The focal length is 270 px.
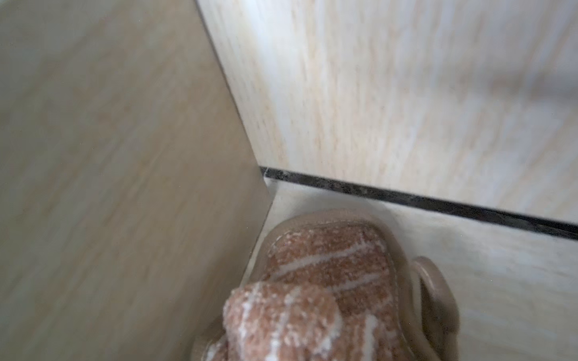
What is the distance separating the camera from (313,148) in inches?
4.20

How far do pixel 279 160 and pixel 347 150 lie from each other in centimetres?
3.2

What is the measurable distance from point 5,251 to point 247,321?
47 mm

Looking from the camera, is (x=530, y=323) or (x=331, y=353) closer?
(x=331, y=353)

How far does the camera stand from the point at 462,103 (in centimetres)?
7.3

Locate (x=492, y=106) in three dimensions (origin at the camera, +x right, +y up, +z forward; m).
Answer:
(0.054, 0.018, 0.071)

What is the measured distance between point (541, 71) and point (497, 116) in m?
0.01

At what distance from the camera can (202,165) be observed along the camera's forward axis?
0.09 metres

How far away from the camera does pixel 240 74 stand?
9.2cm

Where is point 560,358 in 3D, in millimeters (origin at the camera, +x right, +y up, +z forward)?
(102, -62, 91)

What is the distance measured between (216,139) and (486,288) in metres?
0.12

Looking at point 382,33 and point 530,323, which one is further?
point 530,323

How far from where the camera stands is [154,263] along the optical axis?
0.257 feet

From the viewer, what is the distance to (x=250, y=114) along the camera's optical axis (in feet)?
0.34

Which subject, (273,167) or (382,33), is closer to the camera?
(382,33)

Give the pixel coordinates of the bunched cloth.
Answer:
(313,323)

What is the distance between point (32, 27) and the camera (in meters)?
0.05

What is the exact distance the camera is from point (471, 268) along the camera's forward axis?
0.10 metres
